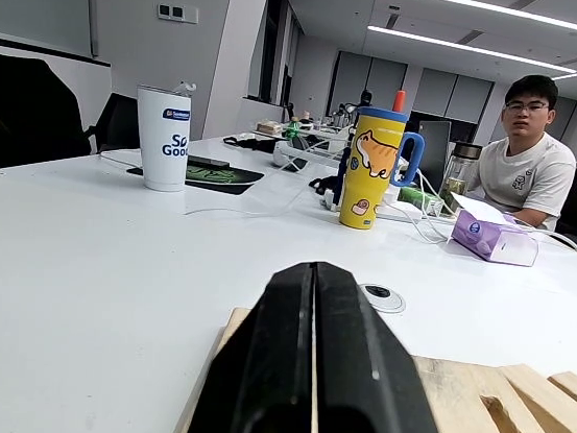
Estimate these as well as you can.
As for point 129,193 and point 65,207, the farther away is point 129,193.
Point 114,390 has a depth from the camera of 18.8 centimeters.
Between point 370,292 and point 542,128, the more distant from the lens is point 542,128.
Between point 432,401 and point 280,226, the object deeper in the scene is point 280,226.
